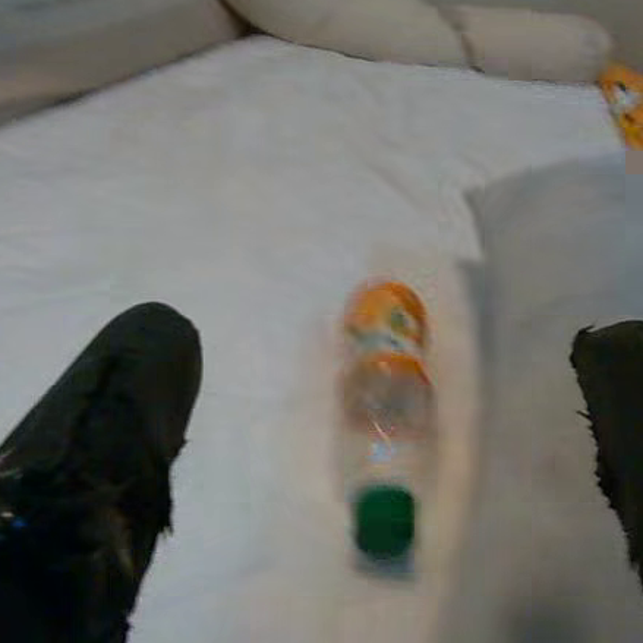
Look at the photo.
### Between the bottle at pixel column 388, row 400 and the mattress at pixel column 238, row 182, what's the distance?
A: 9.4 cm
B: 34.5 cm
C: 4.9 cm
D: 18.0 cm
B

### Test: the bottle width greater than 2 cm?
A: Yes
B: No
A

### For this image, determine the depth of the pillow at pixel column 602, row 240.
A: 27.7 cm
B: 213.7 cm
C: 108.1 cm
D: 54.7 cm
A

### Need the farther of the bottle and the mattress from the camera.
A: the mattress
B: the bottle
A

